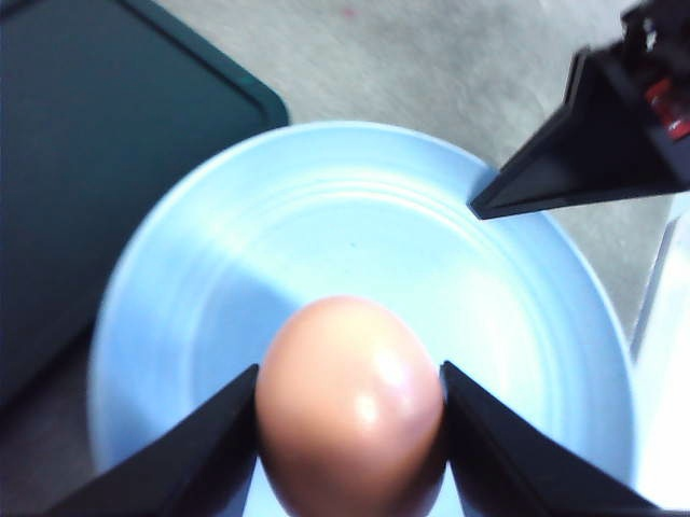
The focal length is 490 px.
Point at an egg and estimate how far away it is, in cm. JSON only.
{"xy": [350, 393], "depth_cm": 9.2}
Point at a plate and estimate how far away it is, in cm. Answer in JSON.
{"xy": [307, 212], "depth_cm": 22.4}
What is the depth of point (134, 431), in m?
0.16
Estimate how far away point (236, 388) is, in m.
0.11
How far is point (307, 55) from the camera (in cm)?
30.0
